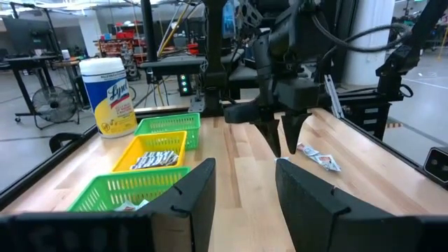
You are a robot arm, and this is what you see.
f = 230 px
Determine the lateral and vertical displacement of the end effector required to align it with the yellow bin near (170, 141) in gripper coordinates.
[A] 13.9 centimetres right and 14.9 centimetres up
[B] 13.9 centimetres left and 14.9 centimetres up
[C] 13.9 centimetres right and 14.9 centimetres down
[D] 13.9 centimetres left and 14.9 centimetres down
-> [D] 13.9 centimetres left and 14.9 centimetres down
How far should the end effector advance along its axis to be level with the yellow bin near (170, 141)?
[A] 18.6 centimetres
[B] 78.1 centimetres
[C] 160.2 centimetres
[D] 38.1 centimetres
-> [D] 38.1 centimetres
